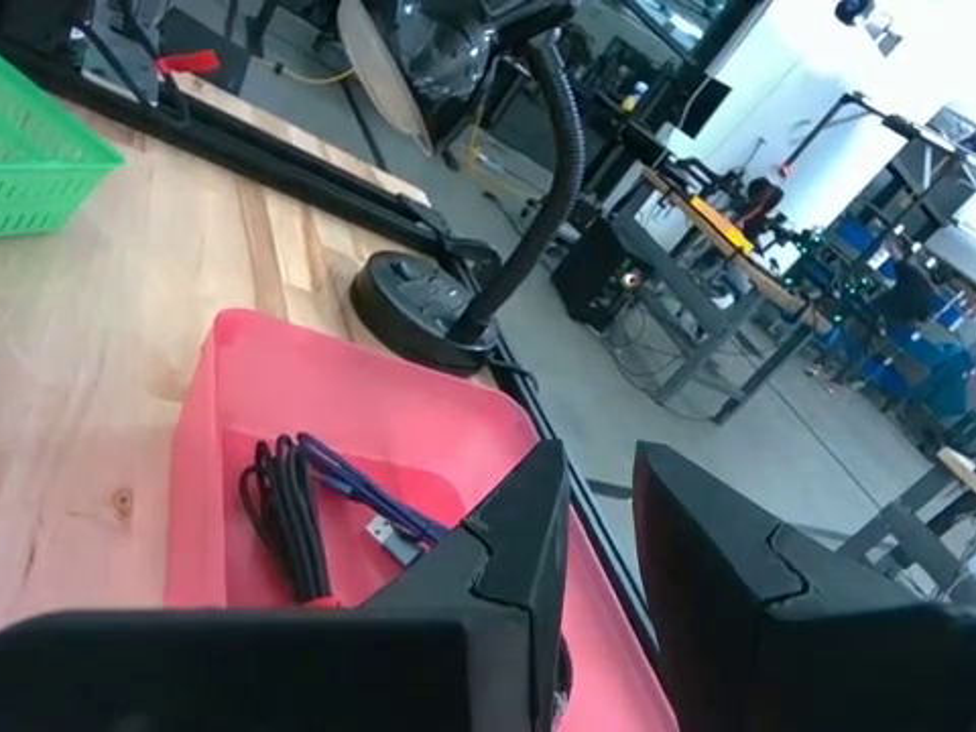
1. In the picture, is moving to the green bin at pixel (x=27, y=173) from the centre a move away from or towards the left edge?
towards
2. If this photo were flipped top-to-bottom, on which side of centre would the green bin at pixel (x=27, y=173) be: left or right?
left
